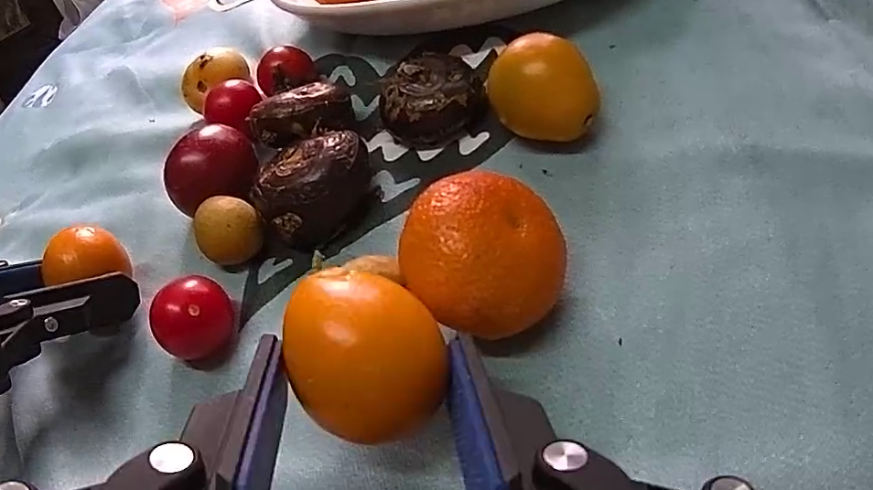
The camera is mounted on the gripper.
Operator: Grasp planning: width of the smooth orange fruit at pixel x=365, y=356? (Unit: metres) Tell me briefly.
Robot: 0.033 m
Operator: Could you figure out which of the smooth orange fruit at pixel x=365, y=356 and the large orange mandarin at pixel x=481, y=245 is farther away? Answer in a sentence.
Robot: It would be the large orange mandarin.
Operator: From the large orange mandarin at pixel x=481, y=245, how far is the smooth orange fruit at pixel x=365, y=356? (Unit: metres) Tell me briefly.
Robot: About 0.043 m.
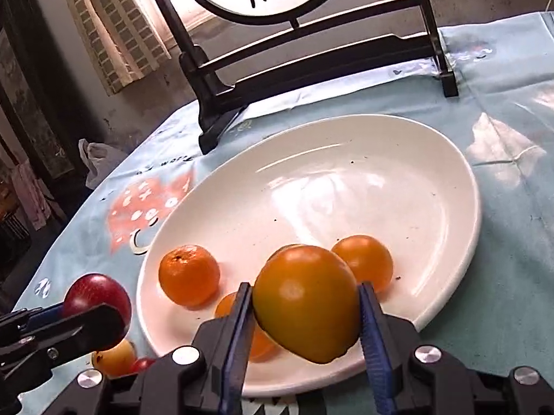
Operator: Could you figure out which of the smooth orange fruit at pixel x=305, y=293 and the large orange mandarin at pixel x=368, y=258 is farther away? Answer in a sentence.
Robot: It would be the large orange mandarin.
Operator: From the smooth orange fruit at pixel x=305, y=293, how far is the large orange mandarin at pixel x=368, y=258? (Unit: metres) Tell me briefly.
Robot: About 0.078 m.
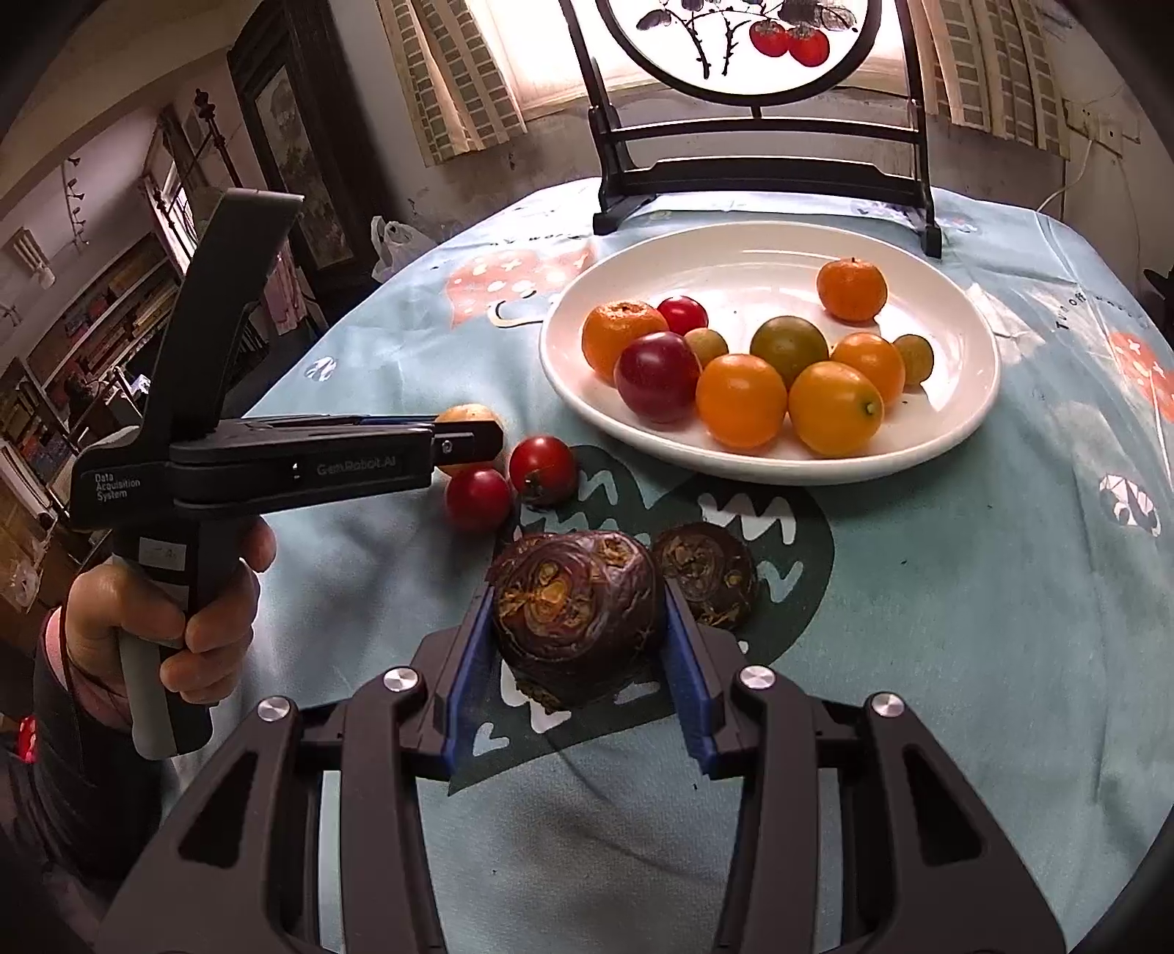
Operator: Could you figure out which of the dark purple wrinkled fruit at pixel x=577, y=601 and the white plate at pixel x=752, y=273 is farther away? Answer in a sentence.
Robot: It would be the white plate.
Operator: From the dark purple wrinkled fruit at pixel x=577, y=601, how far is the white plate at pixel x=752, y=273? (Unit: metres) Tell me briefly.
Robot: About 0.281 m.
